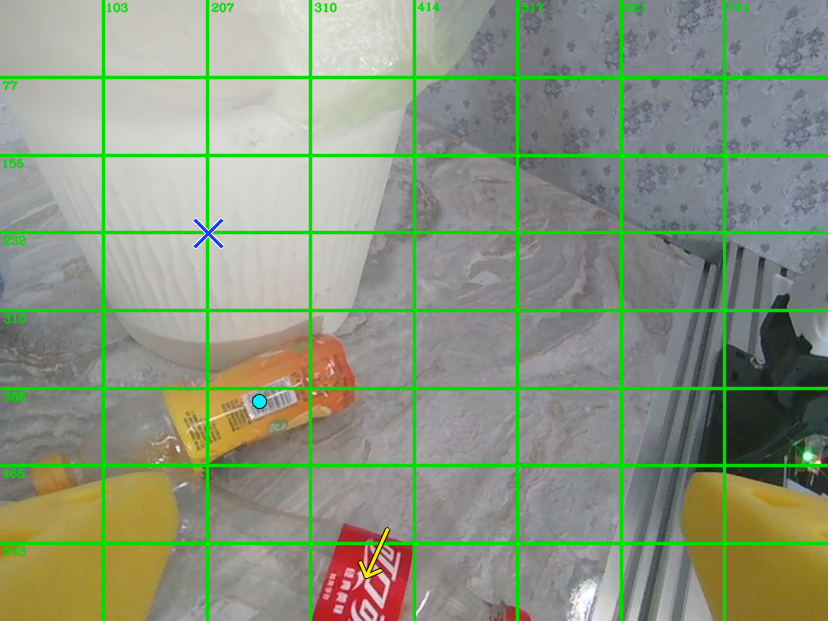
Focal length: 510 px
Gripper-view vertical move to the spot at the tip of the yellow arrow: down
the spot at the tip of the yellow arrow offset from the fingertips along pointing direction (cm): 12.0
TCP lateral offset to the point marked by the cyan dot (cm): left: 11.2
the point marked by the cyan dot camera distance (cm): 34.0
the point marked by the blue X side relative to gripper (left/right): left
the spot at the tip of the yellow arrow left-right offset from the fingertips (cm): left: 3.2
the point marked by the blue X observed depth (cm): 28.1
